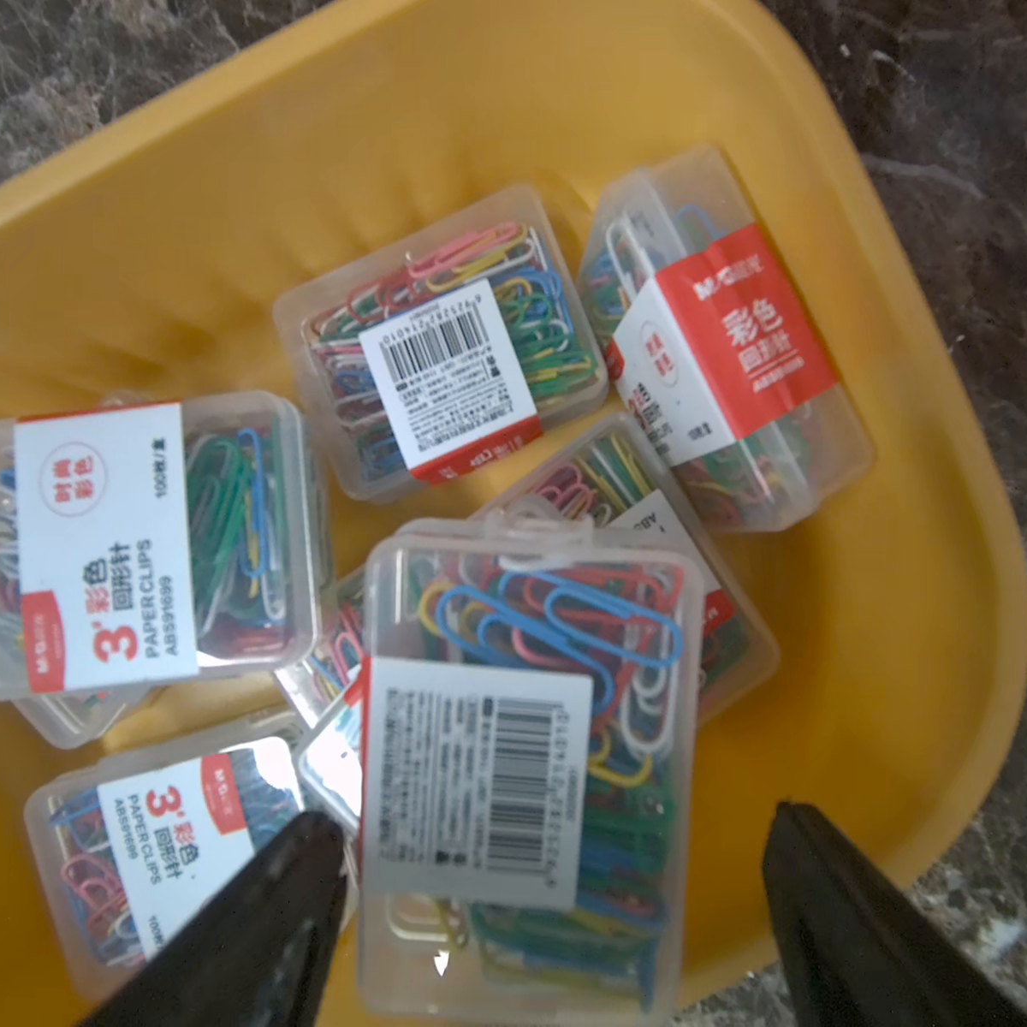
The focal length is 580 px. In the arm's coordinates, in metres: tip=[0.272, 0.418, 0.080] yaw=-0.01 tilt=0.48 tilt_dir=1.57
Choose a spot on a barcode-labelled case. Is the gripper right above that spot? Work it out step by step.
Barcode-labelled case: at (525, 711)
Going straight down, the gripper lands at: (558, 838)
Gap right in the picture ≈ -0.005 m
Gap up in the picture ≈ 0.024 m
Picture right, in the arm's axes = (cos(yaw), sin(yaw)) = (cos(-0.01), sin(-0.01)) = (1.000, -0.010)
Picture up, in the arm's axes = (-sin(yaw), cos(yaw)) = (0.010, 1.000)
Move = gap right × picture right + gap up × picture up = -0.005 × (1.000, -0.010) + 0.024 × (0.010, 1.000) = (-0.005, 0.024) m
Target = tip + move = (0.272, 0.418) + (-0.005, 0.024) = (0.267, 0.442) m
Length of the move = √((-0.005)² + 0.024²) = 0.025 m
Lined up (within 0.02 m)? 0.025 ≥ 0.02, so no
